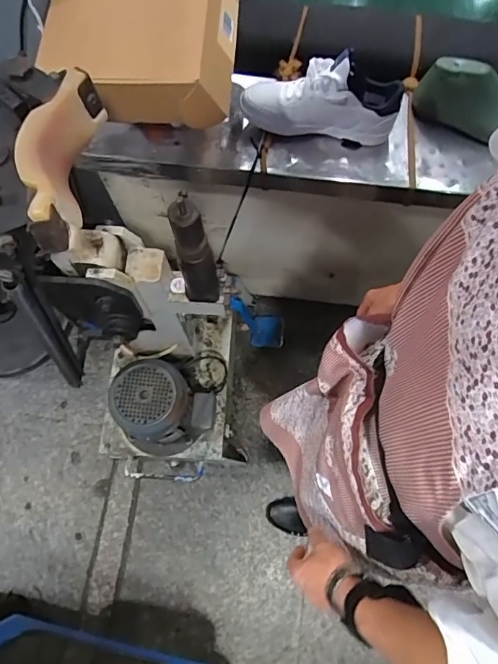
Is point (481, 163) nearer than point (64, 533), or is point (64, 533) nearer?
point (481, 163)

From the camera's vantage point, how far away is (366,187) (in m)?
0.838

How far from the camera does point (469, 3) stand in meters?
1.083

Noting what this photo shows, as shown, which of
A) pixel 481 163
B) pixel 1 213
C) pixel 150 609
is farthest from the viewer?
pixel 150 609

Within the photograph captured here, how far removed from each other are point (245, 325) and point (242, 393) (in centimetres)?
21.1

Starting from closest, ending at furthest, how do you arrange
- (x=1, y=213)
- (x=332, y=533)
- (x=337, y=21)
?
1. (x=1, y=213)
2. (x=332, y=533)
3. (x=337, y=21)

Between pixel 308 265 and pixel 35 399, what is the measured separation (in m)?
0.918

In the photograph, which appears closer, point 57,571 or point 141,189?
point 141,189

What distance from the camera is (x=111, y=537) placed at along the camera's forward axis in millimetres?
1281

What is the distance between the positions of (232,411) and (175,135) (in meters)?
0.794

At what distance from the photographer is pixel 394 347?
42.7cm

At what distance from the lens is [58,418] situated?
1.396 meters

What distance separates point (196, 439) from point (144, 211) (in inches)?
22.55

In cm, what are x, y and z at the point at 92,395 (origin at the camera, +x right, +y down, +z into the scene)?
(-48.0, 19.4, 141.5)

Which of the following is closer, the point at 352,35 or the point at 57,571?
the point at 352,35

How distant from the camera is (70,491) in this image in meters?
1.318

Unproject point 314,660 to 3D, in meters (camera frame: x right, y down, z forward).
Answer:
(0.167, 0.839, 1.178)

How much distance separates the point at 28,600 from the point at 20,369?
2.109 ft

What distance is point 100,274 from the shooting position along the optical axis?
706 mm

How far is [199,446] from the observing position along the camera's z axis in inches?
44.17

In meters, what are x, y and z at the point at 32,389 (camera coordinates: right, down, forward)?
(-0.667, 0.176, 1.416)

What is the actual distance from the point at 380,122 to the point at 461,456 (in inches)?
27.97

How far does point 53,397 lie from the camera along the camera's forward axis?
1415mm
